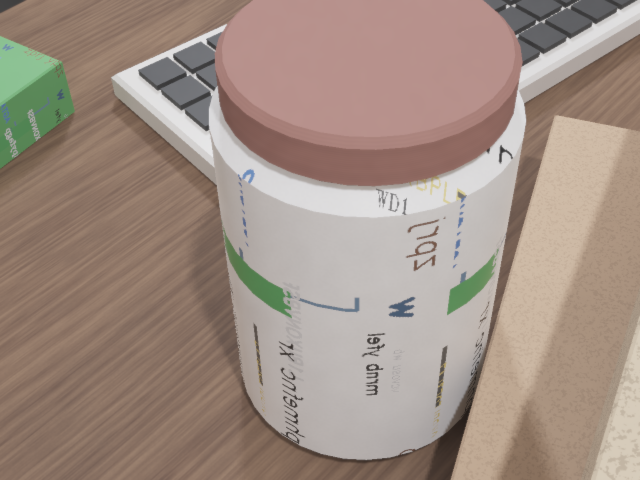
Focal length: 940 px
(1) How far off is point column 133, row 188 from the jar @ column 365, row 210? Reply in plain English.
Solution: Estimated: 20.0 cm.
(2) depth of point column 221, row 341
Reply in plain English.
Solution: Point column 221, row 341 sits about 34.0 cm away.
(3) Is point column 406, row 426 at a shallower depth than the jar @ column 365, row 210?
Solution: no
(4) Of point column 133, row 188 and point column 446, row 427, which sits deeper in the scene? Reply in plain English.
Solution: Looks like point column 133, row 188.
(5) Tell me if point column 430, row 132 is farther away than point column 197, row 345.
Solution: no
(6) Let me check the distance from point column 406, row 426 to point column 430, row 132. Reply in plain English.
Solution: Just about 11.2 cm.
(7) If I'm looking through this camera, how far away is point column 606, row 371? Reply in plain English.
Solution: The depth is 28.4 cm.
(8) Tell me the distance between point column 606, row 371 and point column 221, row 341. Reply in plain English.
Solution: Best guess: 13.5 cm.
